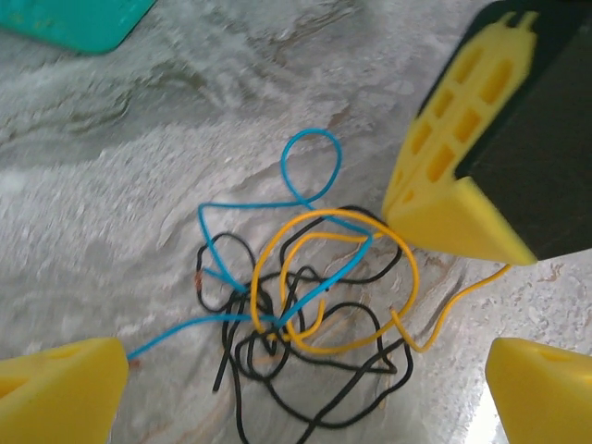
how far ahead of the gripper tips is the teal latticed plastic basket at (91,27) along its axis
I'd say 0.13 m.

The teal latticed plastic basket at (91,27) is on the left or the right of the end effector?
Confirmed: left.

